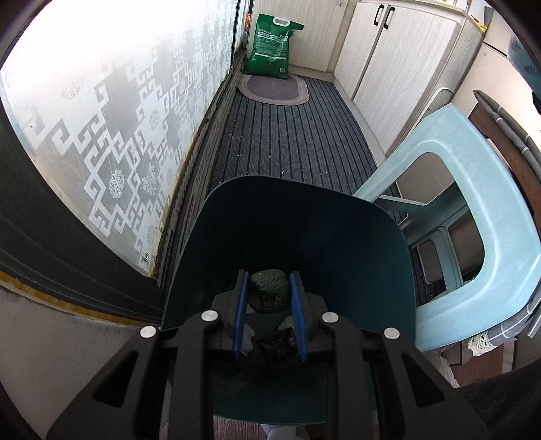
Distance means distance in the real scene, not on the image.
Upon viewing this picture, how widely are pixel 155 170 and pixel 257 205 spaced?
0.526 feet

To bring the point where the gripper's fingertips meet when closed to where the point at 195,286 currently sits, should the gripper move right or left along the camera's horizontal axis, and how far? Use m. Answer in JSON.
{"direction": "left", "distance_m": 0.071}

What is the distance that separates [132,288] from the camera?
7.43 inches

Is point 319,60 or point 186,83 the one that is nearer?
point 186,83

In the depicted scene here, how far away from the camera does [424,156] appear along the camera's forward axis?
527 millimetres

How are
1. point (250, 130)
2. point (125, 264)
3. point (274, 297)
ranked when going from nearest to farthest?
point (274, 297)
point (125, 264)
point (250, 130)

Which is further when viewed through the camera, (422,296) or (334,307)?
(422,296)

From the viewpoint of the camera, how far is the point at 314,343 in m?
0.070

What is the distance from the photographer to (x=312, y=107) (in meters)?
0.869

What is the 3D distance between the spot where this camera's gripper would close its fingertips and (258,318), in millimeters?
293

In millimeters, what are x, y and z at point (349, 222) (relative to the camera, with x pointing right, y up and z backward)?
(98, 3, -242)

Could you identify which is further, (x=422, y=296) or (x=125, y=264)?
(x=422, y=296)

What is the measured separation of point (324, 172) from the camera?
0.643 metres

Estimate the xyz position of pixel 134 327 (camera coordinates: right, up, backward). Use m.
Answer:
(-0.125, -0.095, -0.146)

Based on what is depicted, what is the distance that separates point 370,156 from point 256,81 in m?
0.718

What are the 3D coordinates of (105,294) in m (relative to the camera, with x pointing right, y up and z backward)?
(-0.137, -0.058, -0.127)

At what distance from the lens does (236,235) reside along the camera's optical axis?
265mm

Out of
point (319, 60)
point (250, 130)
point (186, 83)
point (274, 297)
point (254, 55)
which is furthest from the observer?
point (319, 60)

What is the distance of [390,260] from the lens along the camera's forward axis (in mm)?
212

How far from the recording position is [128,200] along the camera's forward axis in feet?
0.637

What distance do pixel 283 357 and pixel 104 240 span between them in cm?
34.4

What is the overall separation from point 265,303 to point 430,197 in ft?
2.156

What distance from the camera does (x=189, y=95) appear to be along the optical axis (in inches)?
13.06

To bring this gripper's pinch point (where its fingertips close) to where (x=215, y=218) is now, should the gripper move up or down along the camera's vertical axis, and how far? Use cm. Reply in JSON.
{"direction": "up", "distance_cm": 4.1}

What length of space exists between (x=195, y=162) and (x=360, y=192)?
1.182 ft

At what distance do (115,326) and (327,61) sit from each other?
152.4cm

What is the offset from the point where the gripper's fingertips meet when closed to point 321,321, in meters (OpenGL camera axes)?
(0.022, -0.005, 0.054)
